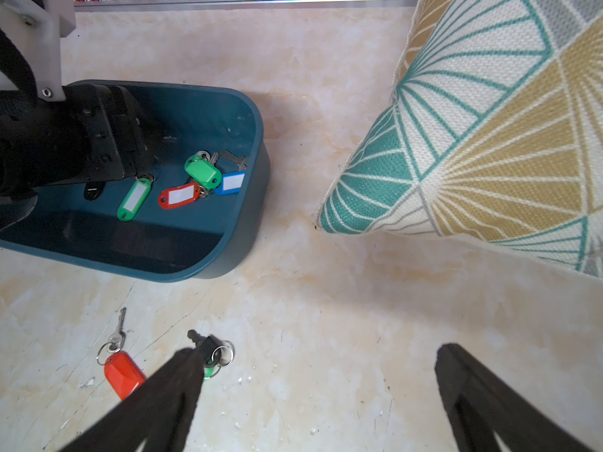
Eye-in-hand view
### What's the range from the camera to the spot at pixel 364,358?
20.5 cm.

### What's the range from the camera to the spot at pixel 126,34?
39.7 cm.

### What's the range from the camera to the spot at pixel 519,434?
5.9 cm.

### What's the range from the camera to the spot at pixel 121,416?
6.8 cm.

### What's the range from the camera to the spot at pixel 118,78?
36.7 cm.

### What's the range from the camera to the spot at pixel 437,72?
12.7 cm.

